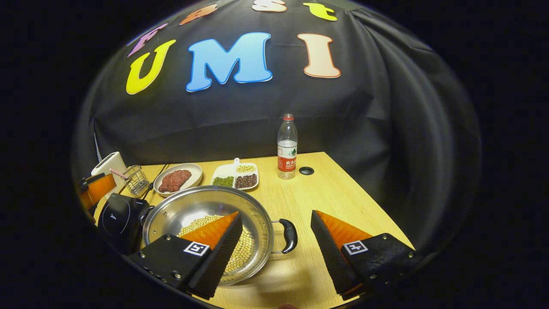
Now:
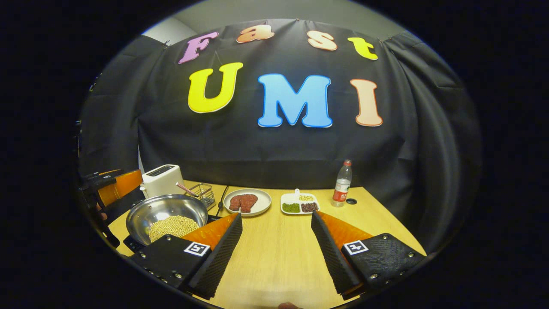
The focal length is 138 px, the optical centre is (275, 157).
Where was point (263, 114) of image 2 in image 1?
[191, 79]
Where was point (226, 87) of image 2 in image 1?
[156, 63]
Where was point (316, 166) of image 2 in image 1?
[257, 129]
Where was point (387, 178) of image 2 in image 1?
[355, 142]
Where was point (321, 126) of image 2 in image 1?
[259, 80]
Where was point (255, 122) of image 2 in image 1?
[184, 89]
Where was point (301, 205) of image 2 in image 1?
[236, 178]
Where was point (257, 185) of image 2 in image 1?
[196, 160]
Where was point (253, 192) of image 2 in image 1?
[186, 167]
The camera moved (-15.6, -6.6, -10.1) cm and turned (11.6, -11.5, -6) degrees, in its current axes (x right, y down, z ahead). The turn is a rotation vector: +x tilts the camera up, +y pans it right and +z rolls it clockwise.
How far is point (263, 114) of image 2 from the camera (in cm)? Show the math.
Same point in image 1: (191, 79)
Lens distortion: too large to triangulate
Estimated depth ≈ 61.0 cm
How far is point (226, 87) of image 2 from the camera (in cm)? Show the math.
Same point in image 1: (156, 63)
Lens distortion: too large to triangulate
Estimated depth ≈ 58.1 cm
